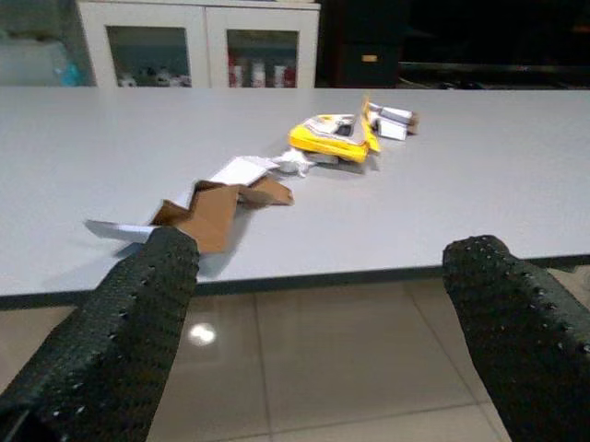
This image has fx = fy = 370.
which is nearer, the surface at x=122, y=82 or the surface at x=50, y=346
Answer:
the surface at x=50, y=346
please estimate depth for the surface at x=270, y=188
No need to be exact.
Answer:
397 mm
I'm trying to figure out how much farther back the surface at x=282, y=221 is than the surface at x=534, y=284. Any idea? No need to be exact.
Answer:
285 mm
